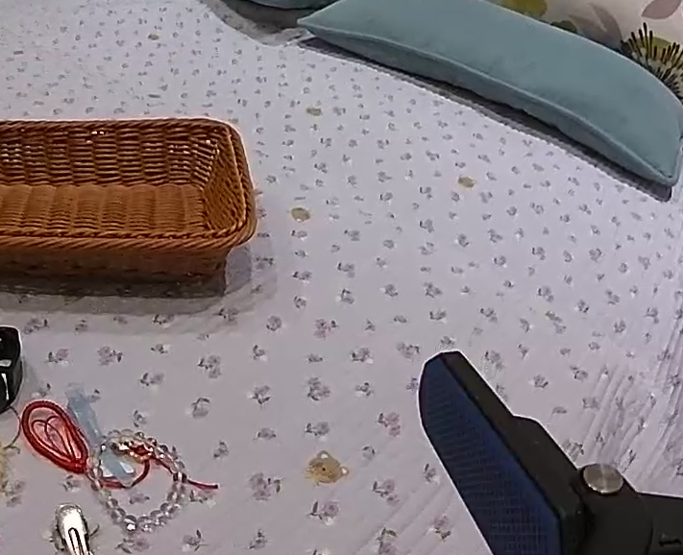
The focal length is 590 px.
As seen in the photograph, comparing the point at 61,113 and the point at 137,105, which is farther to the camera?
the point at 137,105

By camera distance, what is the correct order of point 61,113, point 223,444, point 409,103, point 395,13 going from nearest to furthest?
point 223,444, point 61,113, point 409,103, point 395,13

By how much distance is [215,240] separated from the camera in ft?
1.311

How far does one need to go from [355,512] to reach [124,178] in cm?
37.7

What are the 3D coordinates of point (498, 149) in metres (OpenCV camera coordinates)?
(0.208, -0.156, 0.734)

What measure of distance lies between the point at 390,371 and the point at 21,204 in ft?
1.150

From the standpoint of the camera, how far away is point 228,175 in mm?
485

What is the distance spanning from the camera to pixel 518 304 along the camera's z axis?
507mm

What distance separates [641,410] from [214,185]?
1.398ft

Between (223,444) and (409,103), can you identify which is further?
(409,103)

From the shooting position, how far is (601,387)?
0.432 metres

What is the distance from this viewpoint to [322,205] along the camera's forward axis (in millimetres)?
573

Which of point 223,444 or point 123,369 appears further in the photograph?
point 123,369

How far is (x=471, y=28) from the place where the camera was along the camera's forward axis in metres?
0.841

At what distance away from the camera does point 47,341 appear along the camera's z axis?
37.2 centimetres

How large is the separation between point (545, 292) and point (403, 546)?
1.003 feet

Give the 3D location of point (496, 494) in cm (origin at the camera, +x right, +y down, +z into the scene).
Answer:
(2.8, 3.7, 9.4)

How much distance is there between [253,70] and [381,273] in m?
0.476

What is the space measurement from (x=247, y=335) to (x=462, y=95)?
577 mm

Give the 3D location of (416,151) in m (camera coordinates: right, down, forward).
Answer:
(0.095, -0.150, 0.708)

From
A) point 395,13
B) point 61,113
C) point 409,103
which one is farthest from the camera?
point 395,13

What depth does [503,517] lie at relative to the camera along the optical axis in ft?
0.297

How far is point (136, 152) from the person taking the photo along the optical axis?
0.521 metres
